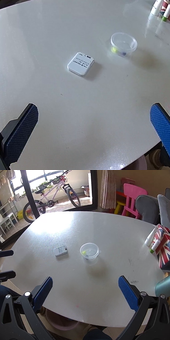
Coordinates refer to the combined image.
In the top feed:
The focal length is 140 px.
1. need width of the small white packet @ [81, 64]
approximately 4.1 cm
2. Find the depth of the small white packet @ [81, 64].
approximately 26.5 cm
